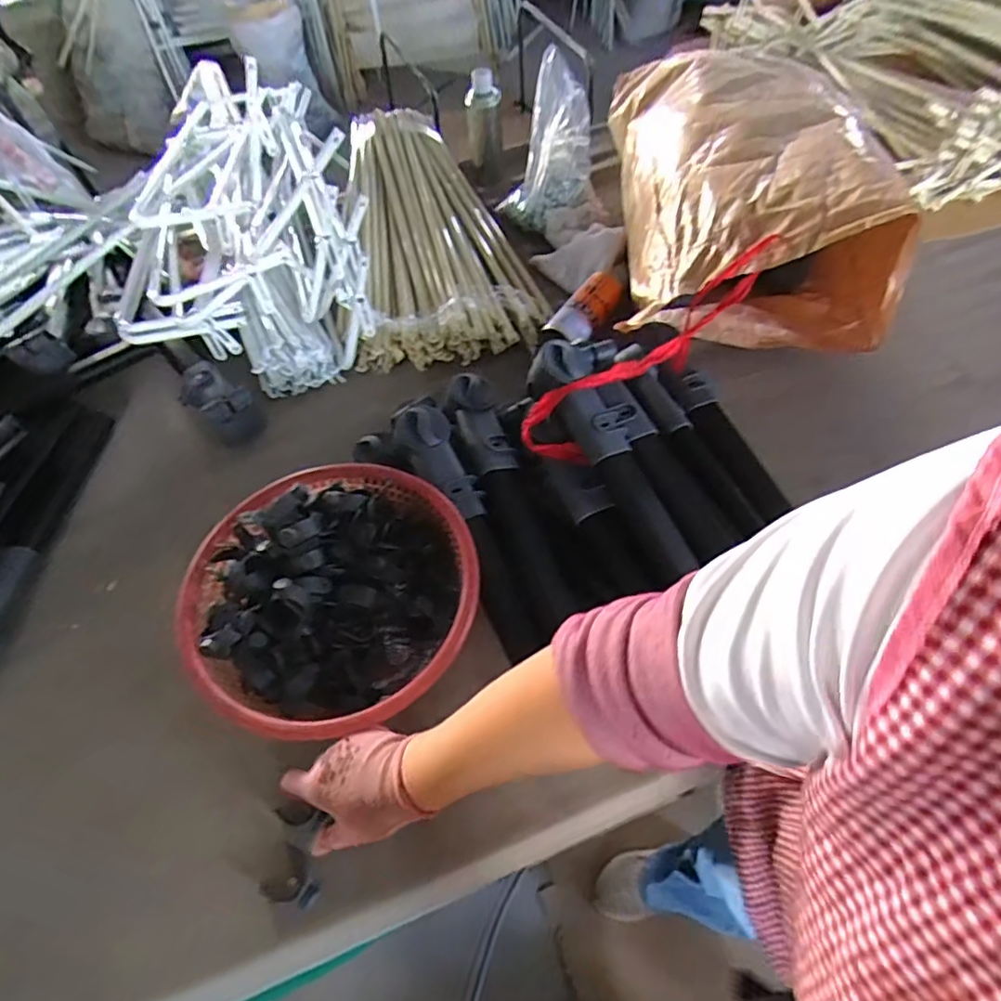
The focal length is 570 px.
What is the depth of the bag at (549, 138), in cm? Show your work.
Edge pixels: (558, 46), (508, 216)
Physical size ≈ 30.7 cm
Apparent size = sqrt((558 - 508)^2 + (216 - 46)^2) = 177 px
Distance = focal length * physical size / apparent size = 570 * 30.7 / 177 = 98.9 cm
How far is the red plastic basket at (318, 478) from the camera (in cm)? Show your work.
Edge pixels: (174, 605), (478, 605)
Physical size ≈ 33.0 cm
Apparent size = 478 - 174 = 304 px
Distance = focal length * physical size / apparent size = 570 * 33.0 / 304 = 61.9 cm
